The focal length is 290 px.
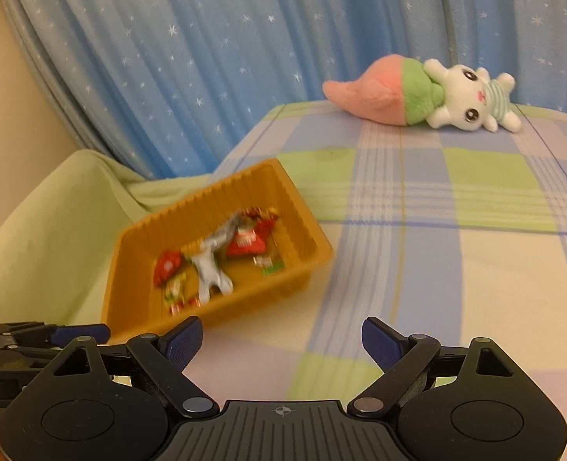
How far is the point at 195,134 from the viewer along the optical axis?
3.431ft

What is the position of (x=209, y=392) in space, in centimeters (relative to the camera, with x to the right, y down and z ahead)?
(-7.6, 16.4, 25.8)

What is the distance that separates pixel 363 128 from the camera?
0.52 metres

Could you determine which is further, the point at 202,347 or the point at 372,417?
the point at 202,347

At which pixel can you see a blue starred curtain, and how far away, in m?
[206, 60], 0.747 m

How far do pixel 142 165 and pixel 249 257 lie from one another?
1043 mm

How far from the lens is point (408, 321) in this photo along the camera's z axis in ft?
0.82

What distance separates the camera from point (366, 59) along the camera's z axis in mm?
650

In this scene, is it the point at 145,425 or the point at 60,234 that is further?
the point at 60,234

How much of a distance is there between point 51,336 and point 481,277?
1.329 ft

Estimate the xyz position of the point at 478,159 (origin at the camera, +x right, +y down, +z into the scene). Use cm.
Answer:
(30.5, -11.8, 37.4)

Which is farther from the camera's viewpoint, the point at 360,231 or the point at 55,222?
the point at 55,222

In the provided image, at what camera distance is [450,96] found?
402 millimetres

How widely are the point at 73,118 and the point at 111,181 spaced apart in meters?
0.38

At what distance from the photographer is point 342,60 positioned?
0.65 metres

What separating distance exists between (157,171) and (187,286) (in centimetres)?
99.8

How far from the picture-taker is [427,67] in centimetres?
40.7

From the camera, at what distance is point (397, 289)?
0.918 ft

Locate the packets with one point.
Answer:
(209, 270)
